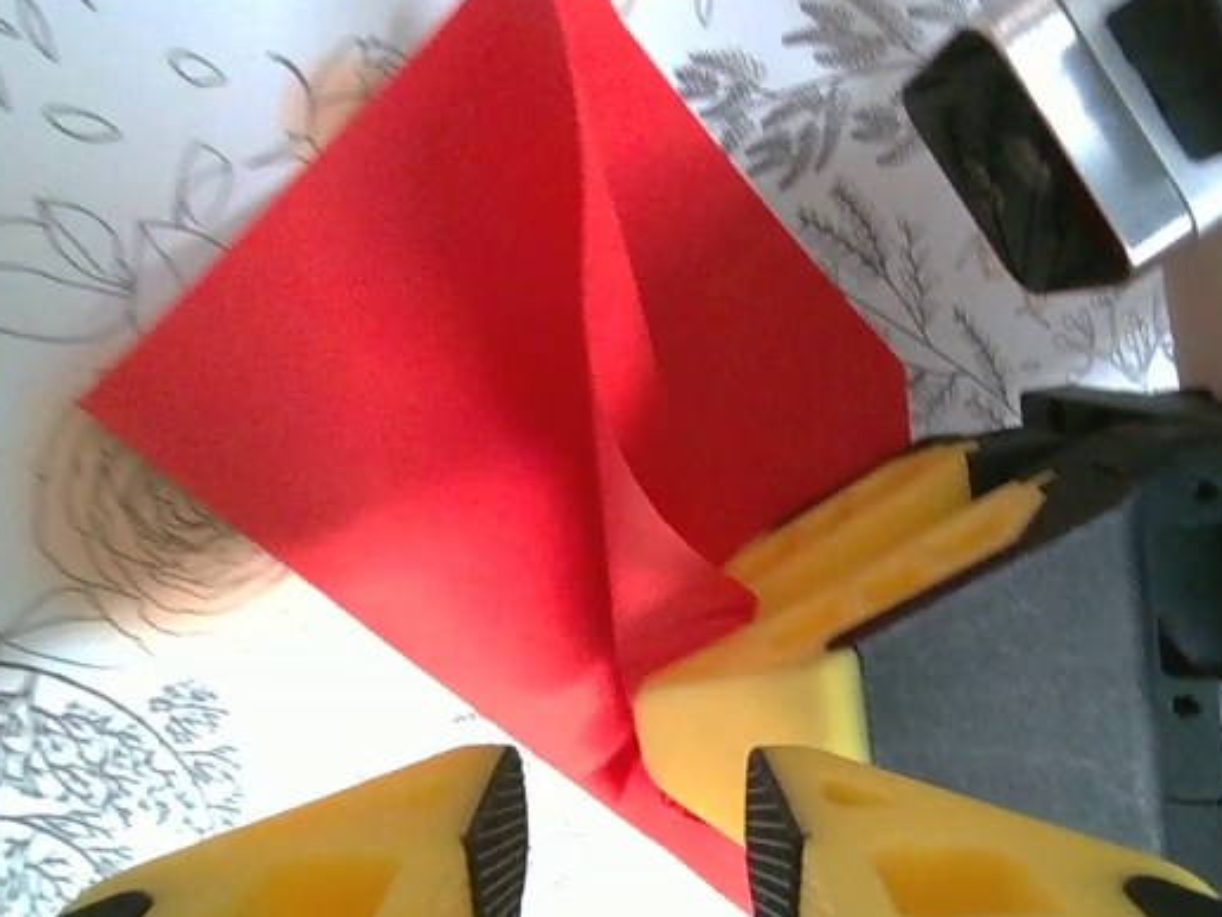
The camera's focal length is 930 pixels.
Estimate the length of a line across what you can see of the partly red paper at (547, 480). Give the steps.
Physical size ≈ 9.6 cm
Endpoints: (411, 657), (761, 203)
Size in pixels = sqrt((761 - 411)^2 + (657 - 203)^2) = 573 px
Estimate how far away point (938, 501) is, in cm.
14.4
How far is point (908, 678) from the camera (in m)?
0.10
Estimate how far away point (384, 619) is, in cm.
13.3
